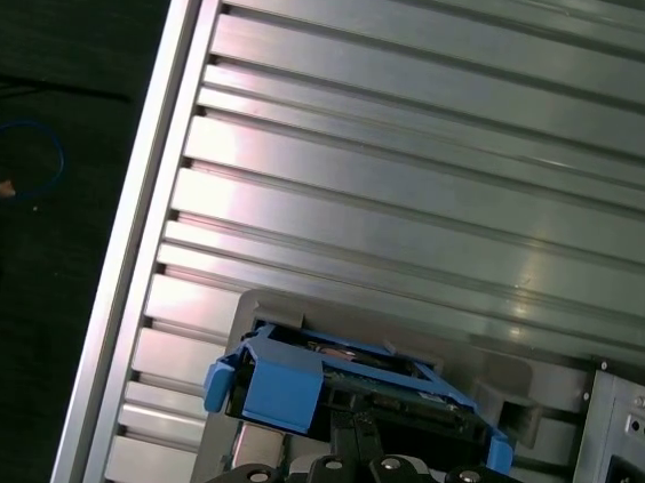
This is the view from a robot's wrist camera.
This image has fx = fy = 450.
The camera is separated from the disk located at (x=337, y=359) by 22 centimeters.
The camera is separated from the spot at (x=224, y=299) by 33 centimeters.
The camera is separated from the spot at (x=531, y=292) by 33 centimeters.
